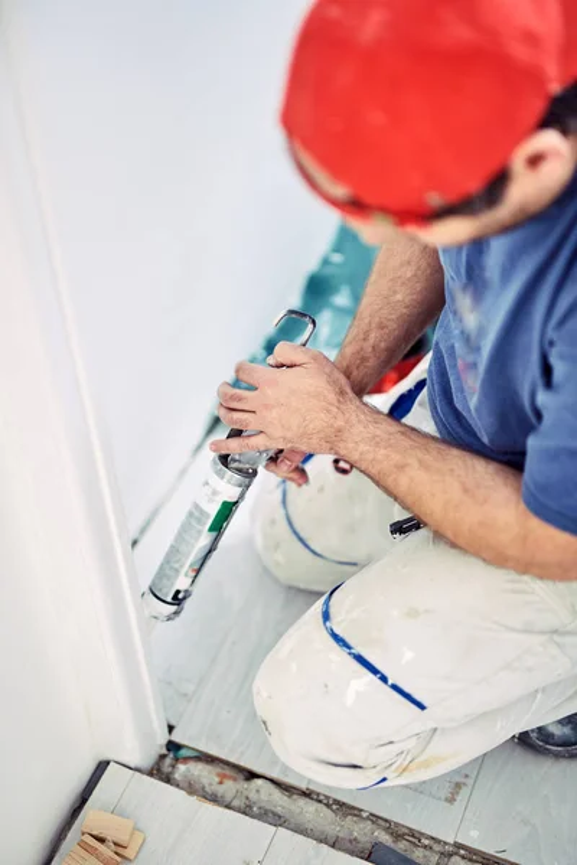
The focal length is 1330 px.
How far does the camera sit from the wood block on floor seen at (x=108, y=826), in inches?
roughly 50.7 in
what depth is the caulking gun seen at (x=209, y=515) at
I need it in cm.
roughly 128.5 cm
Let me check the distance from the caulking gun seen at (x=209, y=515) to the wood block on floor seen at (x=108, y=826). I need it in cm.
roughly 31.7 cm
